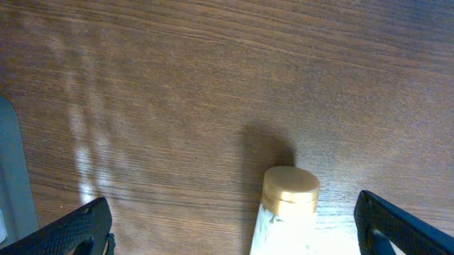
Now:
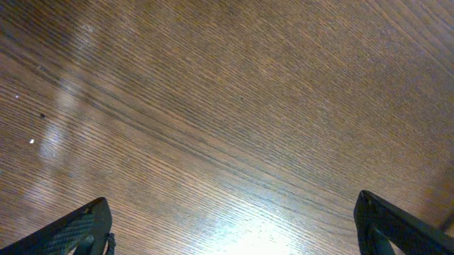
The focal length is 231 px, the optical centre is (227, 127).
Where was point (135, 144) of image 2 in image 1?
[139, 211]
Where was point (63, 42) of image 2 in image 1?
[71, 167]
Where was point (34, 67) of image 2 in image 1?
[63, 187]
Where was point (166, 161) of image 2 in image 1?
[163, 215]
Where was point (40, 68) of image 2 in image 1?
[66, 186]
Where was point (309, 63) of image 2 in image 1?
[235, 113]
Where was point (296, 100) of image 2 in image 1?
[237, 143]
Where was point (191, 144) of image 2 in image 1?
[175, 199]
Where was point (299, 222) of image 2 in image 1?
hidden
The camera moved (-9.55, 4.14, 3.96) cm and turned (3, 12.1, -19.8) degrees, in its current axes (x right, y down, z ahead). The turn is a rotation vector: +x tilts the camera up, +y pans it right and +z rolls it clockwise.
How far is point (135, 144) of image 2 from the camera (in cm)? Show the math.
Match in image 1: (139, 211)
Lens distortion: small
With the camera's turn undone = (139, 211) rotated by (-3, -12.1, 19.8) degrees = (45, 187)
Disparity in x = 45 - 135 = -90 px
Pixels from centre = 45 - 227 = -182 px
Depth = (focal length · move right - pixels from centre · move ahead) / disparity = (231 · (-9.55) - (-182) · 3.96) / (-90) = (-2206.05 - (-720.72)) / (-90) = -1485.33 / (-90) = 16.5 cm
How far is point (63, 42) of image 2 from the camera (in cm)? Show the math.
Match in image 1: (71, 167)
Lens distortion: small
With the camera's turn undone = (71, 167) rotated by (-3, -12.1, 19.8) degrees = (-22, 112)
Disparity in x = -22 - 63 = -85 px
Pixels from centre = -22 - 227 = -249 px
Depth = (focal length · move right - pixels from centre · move ahead) / disparity = (231 · (-9.55) - (-249) · 3.96) / (-85) = (-2206.05 - (-986.04)) / (-85) = -1220.01 / (-85) = 14.4 cm
